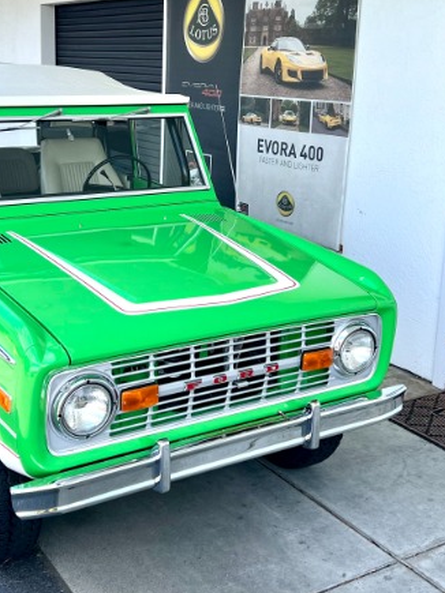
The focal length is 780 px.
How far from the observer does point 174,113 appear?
459 centimetres

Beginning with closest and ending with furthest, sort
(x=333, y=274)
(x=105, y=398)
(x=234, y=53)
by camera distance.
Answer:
(x=105, y=398), (x=333, y=274), (x=234, y=53)

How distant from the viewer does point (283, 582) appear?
3377 millimetres

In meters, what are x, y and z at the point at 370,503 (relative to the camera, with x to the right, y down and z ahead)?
(0.72, 1.01, 4.01)

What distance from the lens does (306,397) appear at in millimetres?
3464

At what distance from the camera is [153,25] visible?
808 centimetres

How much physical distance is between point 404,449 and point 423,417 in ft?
1.39

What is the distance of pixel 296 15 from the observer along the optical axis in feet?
19.5

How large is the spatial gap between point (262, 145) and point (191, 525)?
360 centimetres

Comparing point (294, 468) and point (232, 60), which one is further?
point (232, 60)

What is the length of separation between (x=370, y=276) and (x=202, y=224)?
39.2 inches

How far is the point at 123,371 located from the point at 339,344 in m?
1.04

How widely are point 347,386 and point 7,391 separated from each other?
5.03ft

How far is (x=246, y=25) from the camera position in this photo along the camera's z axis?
647 centimetres

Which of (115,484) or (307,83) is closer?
(115,484)

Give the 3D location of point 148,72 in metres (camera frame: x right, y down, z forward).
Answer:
(-0.81, -2.44, 8.37)

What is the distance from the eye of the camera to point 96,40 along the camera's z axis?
9248 mm

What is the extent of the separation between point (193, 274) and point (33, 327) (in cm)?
87

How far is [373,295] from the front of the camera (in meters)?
3.62

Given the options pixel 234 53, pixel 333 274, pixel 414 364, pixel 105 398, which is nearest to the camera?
pixel 105 398

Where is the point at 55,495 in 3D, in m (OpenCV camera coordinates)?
(-0.59, 0.69, 2.78)

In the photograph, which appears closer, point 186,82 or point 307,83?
point 307,83

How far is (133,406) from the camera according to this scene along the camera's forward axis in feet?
9.74
